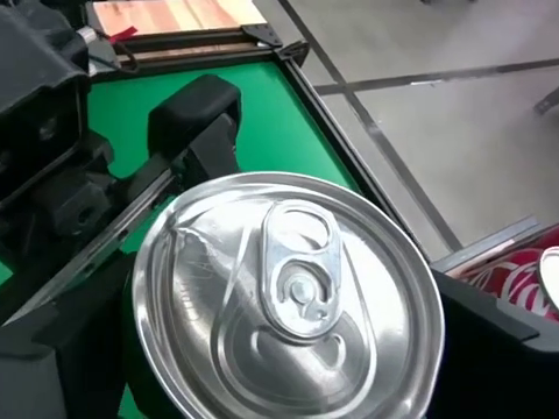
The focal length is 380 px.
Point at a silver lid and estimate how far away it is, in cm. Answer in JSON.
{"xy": [287, 302], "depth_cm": 6.5}
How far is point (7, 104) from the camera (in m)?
0.105
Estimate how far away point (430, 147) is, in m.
2.022
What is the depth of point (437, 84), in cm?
233.9
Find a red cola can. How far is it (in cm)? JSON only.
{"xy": [507, 278], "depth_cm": 22.4}
